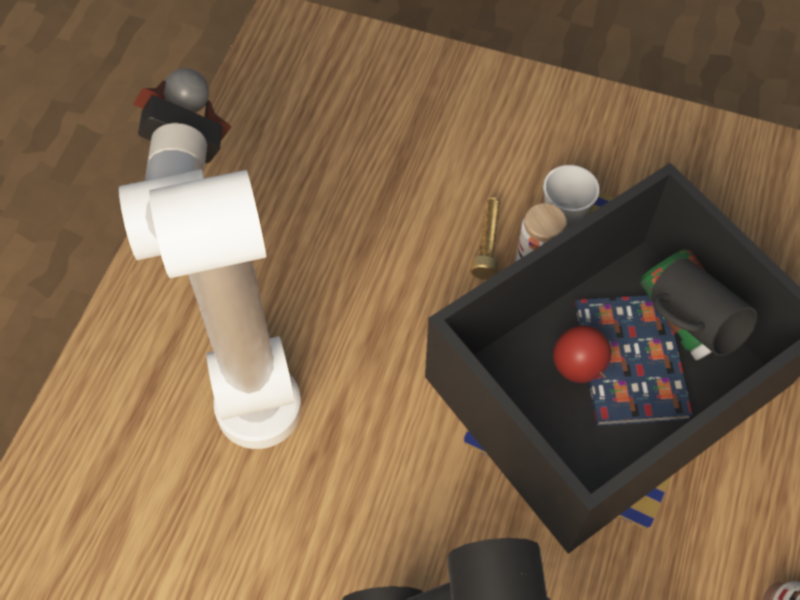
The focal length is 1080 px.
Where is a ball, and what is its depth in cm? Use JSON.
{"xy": [187, 89], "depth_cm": 132.1}
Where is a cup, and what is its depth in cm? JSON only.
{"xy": [571, 191], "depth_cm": 158.1}
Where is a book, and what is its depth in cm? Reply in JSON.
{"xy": [635, 363], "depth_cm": 145.9}
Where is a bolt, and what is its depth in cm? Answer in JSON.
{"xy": [485, 258], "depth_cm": 151.7}
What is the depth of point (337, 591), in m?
1.327
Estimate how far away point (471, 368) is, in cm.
128.5
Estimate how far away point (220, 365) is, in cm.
126.8
